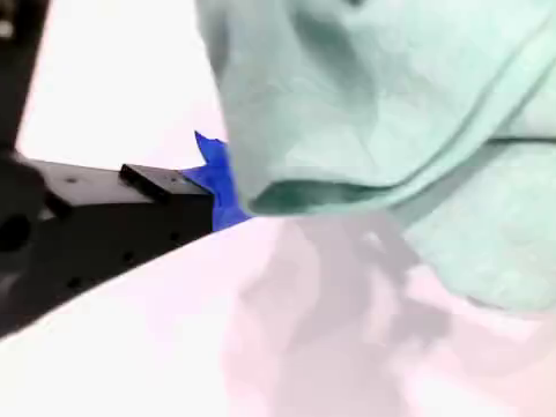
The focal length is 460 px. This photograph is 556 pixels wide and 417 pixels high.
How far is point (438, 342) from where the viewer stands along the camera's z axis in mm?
104

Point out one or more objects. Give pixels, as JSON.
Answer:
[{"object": "raised tshirt", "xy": [462, 99]}]

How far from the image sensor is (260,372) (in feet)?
0.457

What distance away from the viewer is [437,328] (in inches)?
4.11

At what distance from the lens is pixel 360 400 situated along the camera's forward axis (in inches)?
4.68

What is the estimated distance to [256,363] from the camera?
140 mm

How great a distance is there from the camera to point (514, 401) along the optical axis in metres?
0.095
